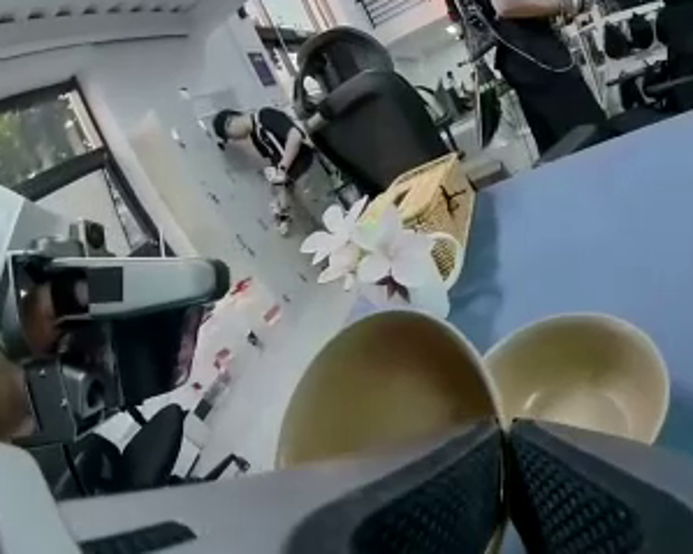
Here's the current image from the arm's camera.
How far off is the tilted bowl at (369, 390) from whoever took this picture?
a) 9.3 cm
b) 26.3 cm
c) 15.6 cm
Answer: c) 15.6 cm
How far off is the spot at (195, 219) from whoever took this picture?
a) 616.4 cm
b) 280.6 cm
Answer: b) 280.6 cm
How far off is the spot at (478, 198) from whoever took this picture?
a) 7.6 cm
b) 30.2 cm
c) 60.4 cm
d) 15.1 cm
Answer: c) 60.4 cm
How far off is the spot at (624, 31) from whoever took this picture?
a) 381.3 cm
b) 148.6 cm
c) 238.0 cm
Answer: b) 148.6 cm
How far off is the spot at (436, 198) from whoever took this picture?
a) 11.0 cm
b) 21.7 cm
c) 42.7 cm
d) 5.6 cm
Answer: c) 42.7 cm
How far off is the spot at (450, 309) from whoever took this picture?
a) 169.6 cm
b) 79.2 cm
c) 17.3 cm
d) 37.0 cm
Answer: d) 37.0 cm
